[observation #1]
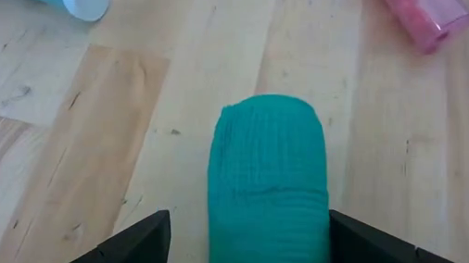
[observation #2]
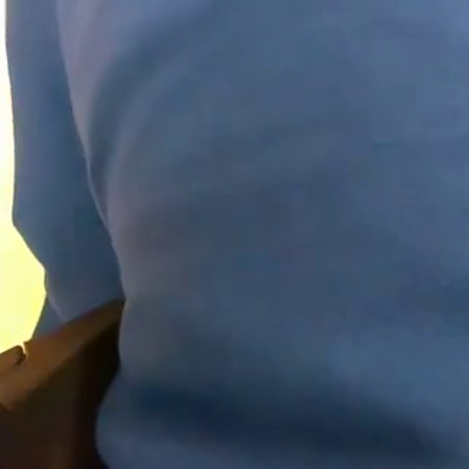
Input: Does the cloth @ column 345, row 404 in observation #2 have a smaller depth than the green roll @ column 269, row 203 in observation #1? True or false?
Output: True
